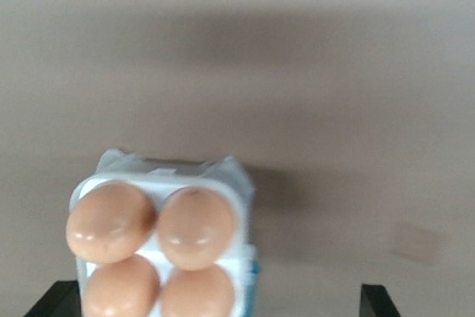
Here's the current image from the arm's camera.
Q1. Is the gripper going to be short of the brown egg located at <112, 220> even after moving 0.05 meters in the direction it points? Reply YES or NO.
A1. YES.

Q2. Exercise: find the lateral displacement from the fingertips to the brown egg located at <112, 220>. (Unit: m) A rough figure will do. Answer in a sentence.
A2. The left/right displacement of the brown egg located at <112, 220> relative to the tool tip is 0.06 meters to the left.

